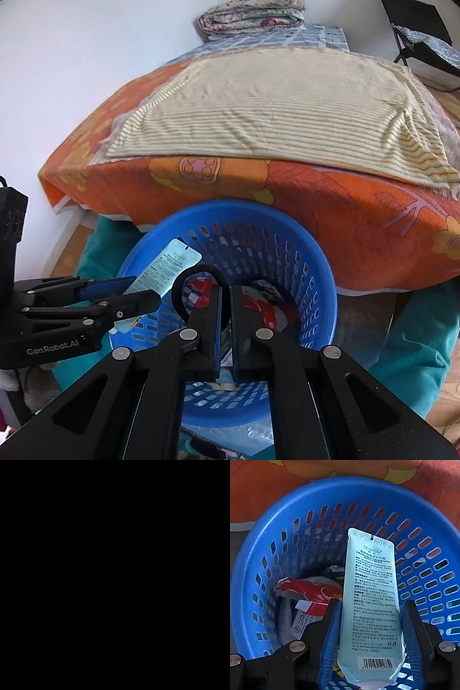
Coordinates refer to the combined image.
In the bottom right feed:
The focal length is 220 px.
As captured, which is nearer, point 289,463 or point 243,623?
point 243,623

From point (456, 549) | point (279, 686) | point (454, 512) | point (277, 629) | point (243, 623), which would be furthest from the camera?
point (277, 629)

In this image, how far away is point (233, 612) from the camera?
0.139 metres

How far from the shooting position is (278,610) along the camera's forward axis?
0.340m

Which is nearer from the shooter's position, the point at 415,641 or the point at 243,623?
the point at 415,641

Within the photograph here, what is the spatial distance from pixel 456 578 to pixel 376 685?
0.190m

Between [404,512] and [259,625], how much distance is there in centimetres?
19.9

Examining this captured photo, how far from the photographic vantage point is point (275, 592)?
296 mm

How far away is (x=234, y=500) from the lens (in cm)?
22.0

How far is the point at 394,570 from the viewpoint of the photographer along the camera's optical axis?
0.140 metres

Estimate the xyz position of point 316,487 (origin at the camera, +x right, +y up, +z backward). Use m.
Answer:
(-0.028, 0.079, -0.187)

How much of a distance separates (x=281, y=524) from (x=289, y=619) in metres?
0.181

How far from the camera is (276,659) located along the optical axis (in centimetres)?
7.4

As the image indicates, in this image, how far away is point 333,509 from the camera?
23.4cm

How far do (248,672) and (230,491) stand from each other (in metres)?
0.204

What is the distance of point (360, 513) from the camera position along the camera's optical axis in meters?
0.252

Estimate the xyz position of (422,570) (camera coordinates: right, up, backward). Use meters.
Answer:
(0.106, 0.005, -0.285)
